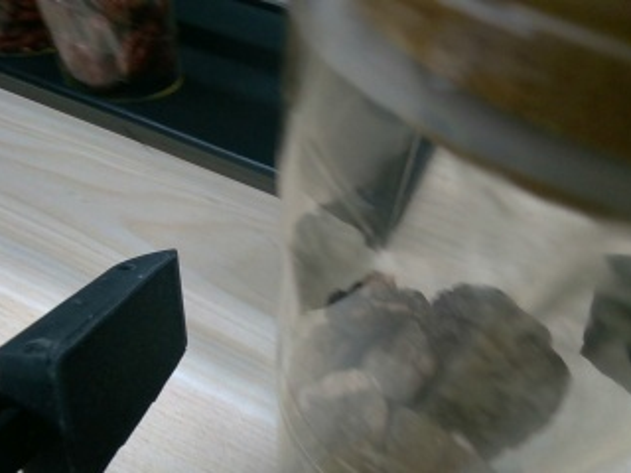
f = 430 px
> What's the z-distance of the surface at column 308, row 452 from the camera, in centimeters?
~13.5 cm.
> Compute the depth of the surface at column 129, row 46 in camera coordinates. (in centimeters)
~24.0 cm.
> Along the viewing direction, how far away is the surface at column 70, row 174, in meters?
~0.229 m.
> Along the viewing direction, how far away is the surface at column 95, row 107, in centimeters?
~25.5 cm.
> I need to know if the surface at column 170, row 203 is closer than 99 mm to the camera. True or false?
False.
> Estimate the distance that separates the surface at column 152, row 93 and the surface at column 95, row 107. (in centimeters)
~3.2 cm.
